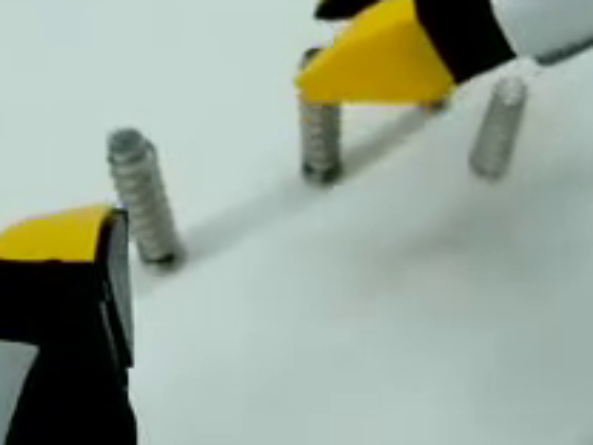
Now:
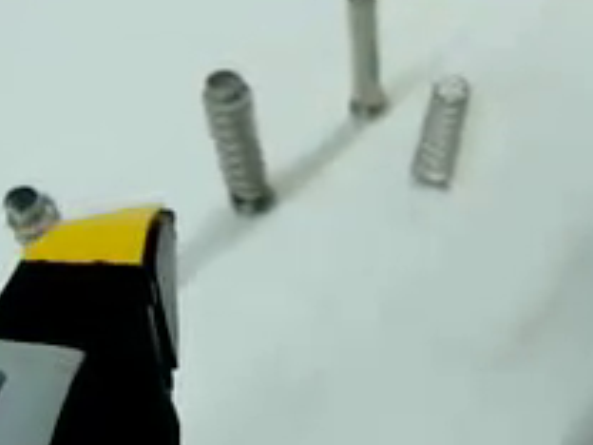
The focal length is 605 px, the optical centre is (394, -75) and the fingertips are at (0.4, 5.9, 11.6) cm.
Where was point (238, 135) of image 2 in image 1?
[321, 107]
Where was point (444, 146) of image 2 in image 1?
[501, 142]
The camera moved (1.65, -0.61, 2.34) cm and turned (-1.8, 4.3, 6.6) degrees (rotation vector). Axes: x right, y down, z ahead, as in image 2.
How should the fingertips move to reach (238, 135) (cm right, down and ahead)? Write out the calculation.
Same point in image 1: (321, 107)
Lens distortion: too large to triangulate
Depth by eye: about 18.3 cm
Right of the camera: about -5.1 cm
Down from the camera: about 6.8 cm
From the fingertips = (right, down, depth) - fingertips = (-5.1, 6.8, 18.3) - (0.4, 5.9, 11.6) = (-5.5, 0.9, 6.7) cm
Between the fingers? no
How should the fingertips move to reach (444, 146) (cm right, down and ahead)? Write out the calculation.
Same point in image 1: (501, 142)
Lens distortion: noticeable, but triangulation still works here
Without the rotation = (501, 142) rotated by (1.8, -4.3, -6.6) degrees = (476, 108)
Parallax in y = 108 - 146 = -38 px
Pixels from centre = 108 - (-75) = 183 px
Depth = (focal length * move down - pixels from centre * move ahead) / parallax = (605 * (-0.61) - 183 * 2.34) / (-38) = (-369.05 - 428.22) / (-38) = -797.27 / (-38) = 21.0 cm
Right of the camera: about 1.8 cm
Down from the camera: about 8.0 cm
From the fingertips = (right, down, depth) - fingertips = (1.8, 8.0, 21.0) - (0.4, 5.9, 11.6) = (1.4, 2.1, 9.4) cm
Between the fingers? no
